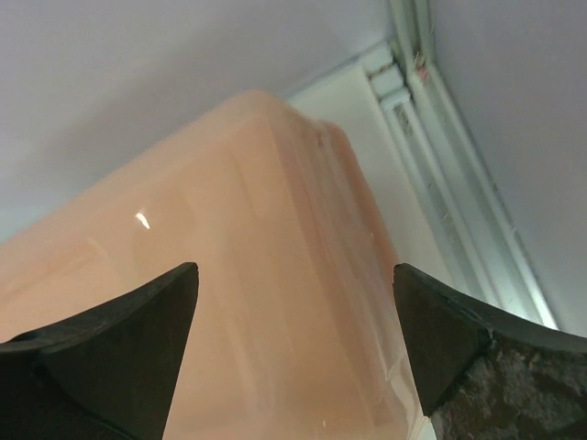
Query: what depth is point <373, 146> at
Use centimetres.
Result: ~36.0cm
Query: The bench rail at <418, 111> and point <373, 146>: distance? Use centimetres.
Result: ~5.4cm
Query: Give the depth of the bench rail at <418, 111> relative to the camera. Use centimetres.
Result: ~35.1cm
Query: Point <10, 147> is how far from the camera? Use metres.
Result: ~0.341m
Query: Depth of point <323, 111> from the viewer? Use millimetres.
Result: ~384mm
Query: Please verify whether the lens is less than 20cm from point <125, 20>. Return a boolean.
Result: false
